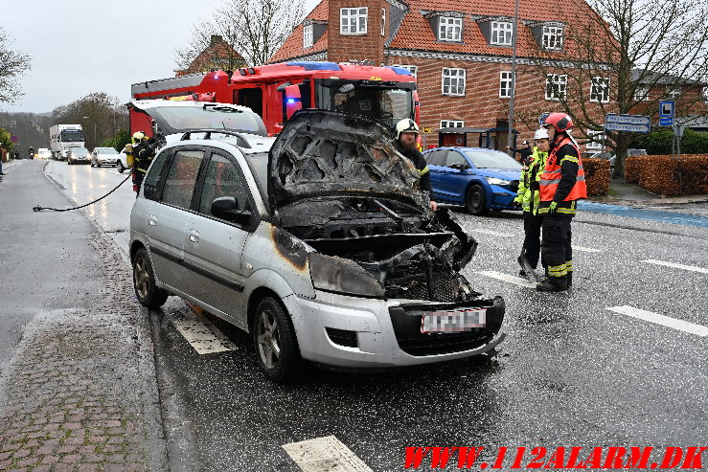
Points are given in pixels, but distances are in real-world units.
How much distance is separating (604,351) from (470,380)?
134 centimetres

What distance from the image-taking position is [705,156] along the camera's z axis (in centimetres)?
2097

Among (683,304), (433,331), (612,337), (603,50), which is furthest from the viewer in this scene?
(603,50)

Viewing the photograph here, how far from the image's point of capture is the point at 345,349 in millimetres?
4117

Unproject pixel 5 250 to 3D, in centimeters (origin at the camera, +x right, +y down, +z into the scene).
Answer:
(-533, 22, 1017)

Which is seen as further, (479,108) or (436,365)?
(479,108)

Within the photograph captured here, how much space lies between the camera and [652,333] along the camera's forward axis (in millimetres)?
5797

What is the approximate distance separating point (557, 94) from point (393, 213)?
23.2 metres

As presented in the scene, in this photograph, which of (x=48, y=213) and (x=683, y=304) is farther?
(x=48, y=213)

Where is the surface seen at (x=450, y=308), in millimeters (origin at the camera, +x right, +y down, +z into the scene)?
(624, 470, 4297)

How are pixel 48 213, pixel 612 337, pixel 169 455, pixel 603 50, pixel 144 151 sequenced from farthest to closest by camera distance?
pixel 603 50
pixel 48 213
pixel 144 151
pixel 612 337
pixel 169 455

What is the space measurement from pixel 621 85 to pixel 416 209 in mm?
22618

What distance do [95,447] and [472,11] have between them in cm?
4534

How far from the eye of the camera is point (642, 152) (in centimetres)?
3080

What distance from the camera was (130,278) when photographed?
8117 millimetres

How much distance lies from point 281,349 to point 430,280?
3.58ft

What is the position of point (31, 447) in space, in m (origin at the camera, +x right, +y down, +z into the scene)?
(-1.72, 1.13, 3.55)

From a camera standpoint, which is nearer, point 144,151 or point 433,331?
point 433,331

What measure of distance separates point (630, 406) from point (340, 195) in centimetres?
248

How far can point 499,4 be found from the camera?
45.6 meters

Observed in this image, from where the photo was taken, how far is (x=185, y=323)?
240 inches

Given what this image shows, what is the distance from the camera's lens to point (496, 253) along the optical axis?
33.0 feet

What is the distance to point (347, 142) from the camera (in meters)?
5.33
